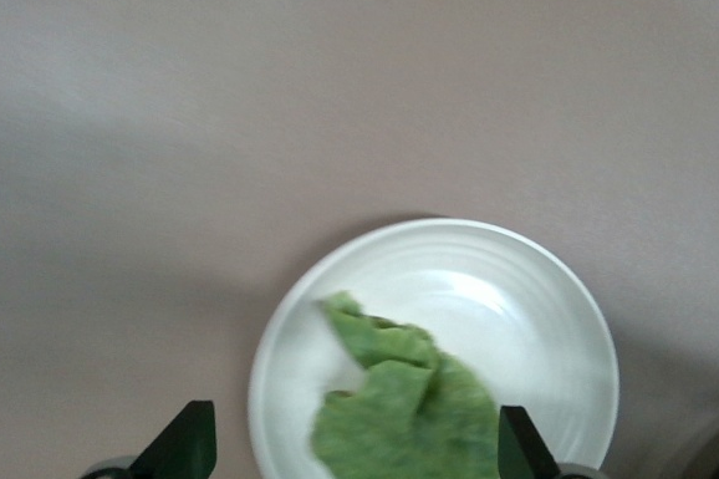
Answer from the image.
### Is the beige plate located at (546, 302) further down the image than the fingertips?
no

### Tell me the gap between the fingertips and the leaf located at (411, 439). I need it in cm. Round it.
11 cm

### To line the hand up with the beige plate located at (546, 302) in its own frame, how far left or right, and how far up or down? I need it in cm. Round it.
right: 10 cm and up: 2 cm

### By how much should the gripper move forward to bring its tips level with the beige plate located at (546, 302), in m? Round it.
0.10 m

